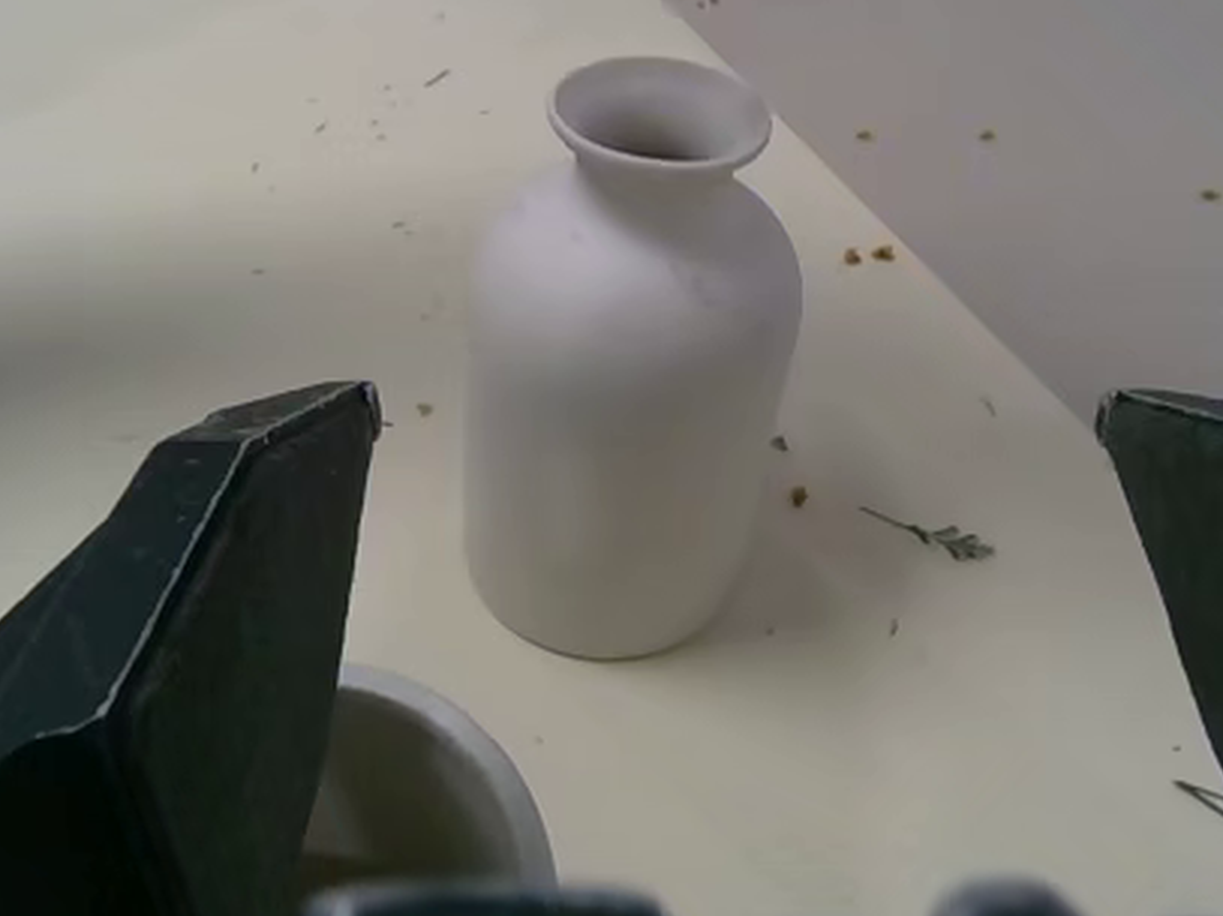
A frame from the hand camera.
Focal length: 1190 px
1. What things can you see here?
A white vase, part of a round pale container, a small green sprig and scattered plant bits on a pale surface, with dark gripper fingers at the edges.
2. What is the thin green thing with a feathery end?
It looks like a small sprig of a plant.
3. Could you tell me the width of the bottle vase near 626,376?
Approximately 7.1 cm
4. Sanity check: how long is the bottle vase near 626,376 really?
Approximately 14.4 cm
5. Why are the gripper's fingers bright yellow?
They aren't yellow; the gripper's fingers are dark, nearly black.
